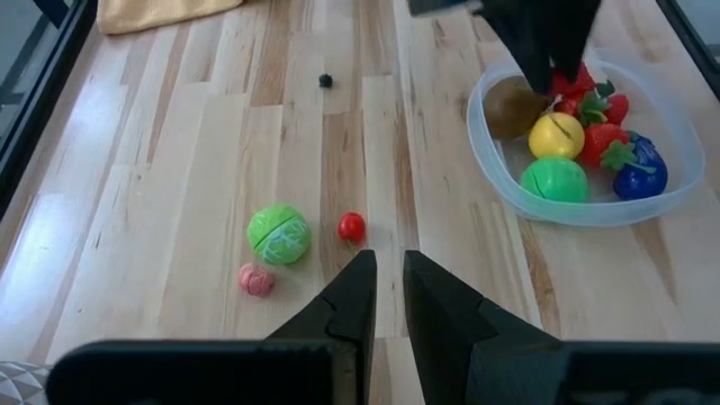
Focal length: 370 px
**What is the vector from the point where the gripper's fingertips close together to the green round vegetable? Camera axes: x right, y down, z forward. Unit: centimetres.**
[-7.6, 0.3, 16.9]

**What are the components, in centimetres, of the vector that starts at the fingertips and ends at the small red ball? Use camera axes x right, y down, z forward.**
[-1.9, -0.2, 19.1]

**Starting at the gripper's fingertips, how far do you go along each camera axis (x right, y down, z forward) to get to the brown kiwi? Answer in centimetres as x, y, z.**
[12.3, -10.8, 20.5]

